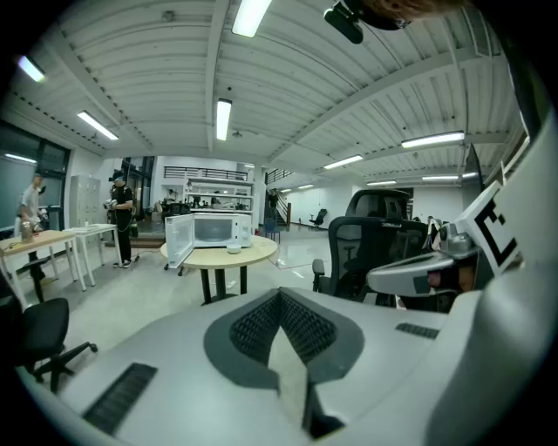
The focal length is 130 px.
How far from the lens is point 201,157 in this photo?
3469mm

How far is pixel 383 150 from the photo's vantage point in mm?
2770

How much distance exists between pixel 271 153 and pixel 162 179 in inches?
192.12

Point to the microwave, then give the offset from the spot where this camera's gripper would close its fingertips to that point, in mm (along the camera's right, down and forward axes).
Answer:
[214, 231], offset (-530, 5, 913)

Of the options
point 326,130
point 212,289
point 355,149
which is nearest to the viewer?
point 212,289

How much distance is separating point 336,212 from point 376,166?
247.6 centimetres

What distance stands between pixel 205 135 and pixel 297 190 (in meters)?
4.056

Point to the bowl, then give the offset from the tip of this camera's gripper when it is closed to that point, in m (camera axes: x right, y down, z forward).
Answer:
[233,249], offset (-0.319, 0.122, 0.762)

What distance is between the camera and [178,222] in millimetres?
600

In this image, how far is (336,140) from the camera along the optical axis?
2.870 meters

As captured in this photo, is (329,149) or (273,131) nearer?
(273,131)

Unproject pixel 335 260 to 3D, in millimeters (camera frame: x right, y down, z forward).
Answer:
(297, 192, 644)

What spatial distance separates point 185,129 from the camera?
231.1 centimetres

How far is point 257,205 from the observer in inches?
167.48

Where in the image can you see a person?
[121,218]

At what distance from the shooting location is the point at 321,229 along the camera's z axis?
5888mm

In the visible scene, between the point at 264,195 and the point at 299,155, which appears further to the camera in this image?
the point at 264,195

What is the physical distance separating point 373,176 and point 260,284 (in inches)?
242.27

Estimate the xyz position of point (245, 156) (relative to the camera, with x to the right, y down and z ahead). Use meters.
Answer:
(-1.082, -2.237, 3.983)

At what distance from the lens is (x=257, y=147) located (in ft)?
11.772
